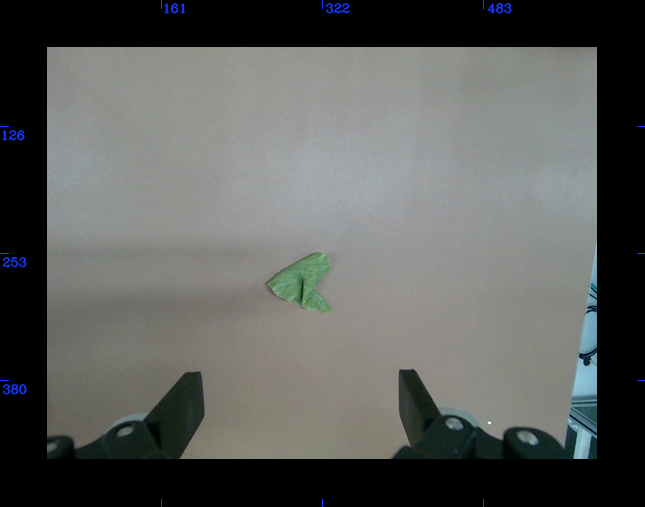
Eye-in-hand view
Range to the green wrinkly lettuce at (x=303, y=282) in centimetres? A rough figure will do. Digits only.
60
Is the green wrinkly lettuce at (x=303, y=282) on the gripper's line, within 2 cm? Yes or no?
no
